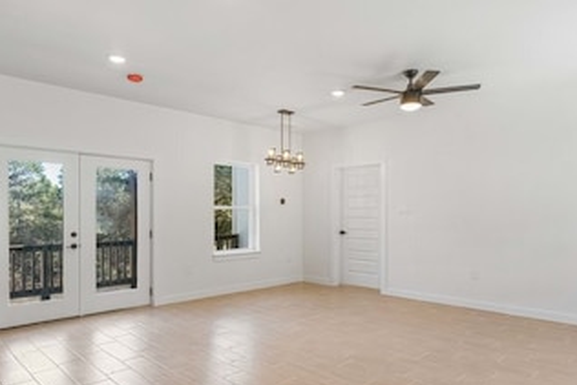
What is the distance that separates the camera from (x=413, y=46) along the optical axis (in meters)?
3.92

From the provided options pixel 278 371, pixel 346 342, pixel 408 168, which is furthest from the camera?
pixel 408 168

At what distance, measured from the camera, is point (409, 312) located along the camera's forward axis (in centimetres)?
548

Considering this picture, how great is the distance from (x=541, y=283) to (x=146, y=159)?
17.5 ft

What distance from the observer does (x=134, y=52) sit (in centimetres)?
408

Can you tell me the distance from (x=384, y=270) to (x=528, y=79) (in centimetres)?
333

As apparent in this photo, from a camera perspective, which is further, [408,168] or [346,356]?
[408,168]

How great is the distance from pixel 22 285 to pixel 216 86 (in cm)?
319

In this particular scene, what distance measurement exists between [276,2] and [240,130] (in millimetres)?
4101

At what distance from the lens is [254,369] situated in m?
3.48

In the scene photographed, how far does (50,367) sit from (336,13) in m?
3.68

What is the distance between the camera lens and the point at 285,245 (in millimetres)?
7746

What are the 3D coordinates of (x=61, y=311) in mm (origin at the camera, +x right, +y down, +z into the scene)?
(-2730, 1446, 5069)

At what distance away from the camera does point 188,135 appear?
6.44 meters

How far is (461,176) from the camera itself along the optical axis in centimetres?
594

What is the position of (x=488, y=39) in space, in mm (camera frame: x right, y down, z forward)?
(1744, -1319, 3792)

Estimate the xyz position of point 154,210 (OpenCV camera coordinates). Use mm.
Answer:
(-1868, 280, 5947)

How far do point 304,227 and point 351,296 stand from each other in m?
1.92

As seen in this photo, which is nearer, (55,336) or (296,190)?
(55,336)

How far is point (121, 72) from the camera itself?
4.66 m

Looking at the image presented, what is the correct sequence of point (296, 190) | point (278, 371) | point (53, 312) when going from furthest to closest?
point (296, 190)
point (53, 312)
point (278, 371)

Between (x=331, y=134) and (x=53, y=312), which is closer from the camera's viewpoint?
(x=53, y=312)

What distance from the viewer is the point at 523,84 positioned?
16.7ft
